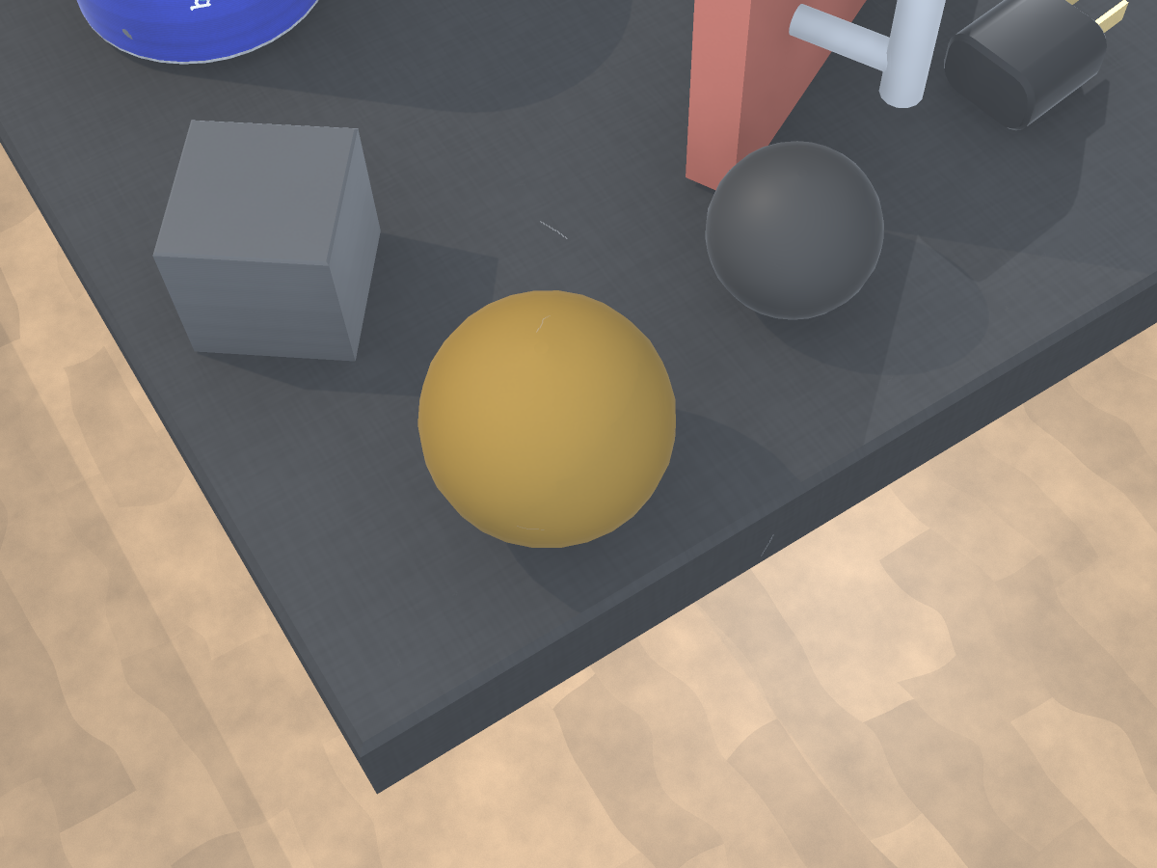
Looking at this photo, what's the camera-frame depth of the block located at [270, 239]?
around 0.352 m

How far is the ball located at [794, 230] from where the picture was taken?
around 0.353 m

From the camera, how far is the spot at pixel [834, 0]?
around 0.407 m

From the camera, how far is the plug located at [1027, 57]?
around 0.402 m

